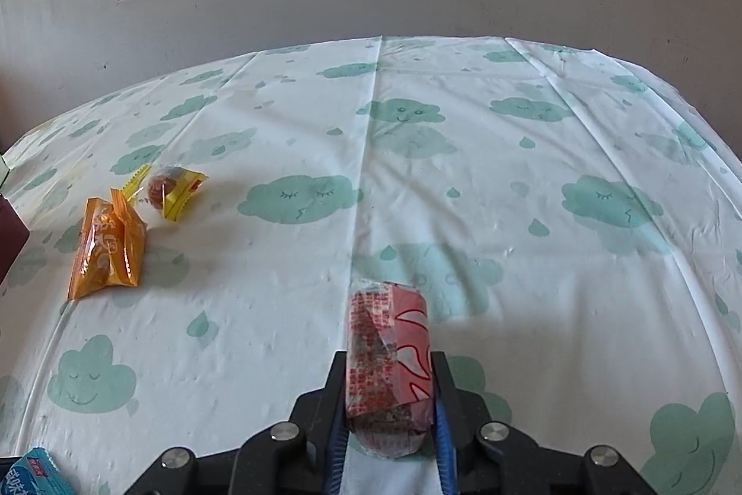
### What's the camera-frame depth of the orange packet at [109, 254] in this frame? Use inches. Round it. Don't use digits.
six inches

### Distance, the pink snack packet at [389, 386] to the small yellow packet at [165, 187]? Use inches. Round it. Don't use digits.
seven inches

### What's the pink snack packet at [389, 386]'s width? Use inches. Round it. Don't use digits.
one inch

